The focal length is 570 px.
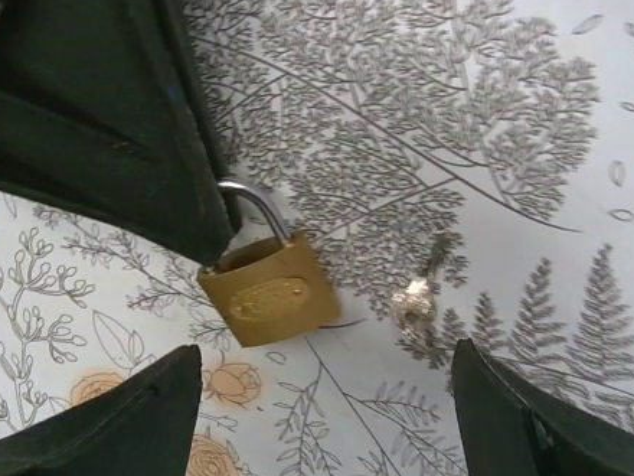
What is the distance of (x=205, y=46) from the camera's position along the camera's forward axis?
0.184 m

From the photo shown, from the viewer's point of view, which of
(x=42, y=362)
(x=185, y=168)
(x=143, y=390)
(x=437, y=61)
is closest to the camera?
(x=143, y=390)

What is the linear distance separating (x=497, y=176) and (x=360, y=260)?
0.050 meters

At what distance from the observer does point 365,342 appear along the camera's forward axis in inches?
7.49

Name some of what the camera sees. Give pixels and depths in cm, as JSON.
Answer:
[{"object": "table", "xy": [516, 97], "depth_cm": 16.5}, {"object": "key", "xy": [421, 296], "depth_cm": 18.3}]

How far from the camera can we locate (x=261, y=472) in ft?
0.689

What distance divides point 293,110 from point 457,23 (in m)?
0.055

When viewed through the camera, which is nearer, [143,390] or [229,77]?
[143,390]

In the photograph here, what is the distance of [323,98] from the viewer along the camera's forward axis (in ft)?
0.584

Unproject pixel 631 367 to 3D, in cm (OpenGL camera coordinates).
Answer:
(9.8, -4.0, -17.1)

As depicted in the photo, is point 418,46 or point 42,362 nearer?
point 418,46

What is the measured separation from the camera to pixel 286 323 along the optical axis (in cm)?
18.1

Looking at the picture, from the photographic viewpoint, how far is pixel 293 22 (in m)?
0.176

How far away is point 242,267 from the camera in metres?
0.174

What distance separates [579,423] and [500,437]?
1.8 cm

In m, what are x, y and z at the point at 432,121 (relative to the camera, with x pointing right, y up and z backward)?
(0.035, 0.035, -0.172)

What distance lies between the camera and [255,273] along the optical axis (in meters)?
0.174
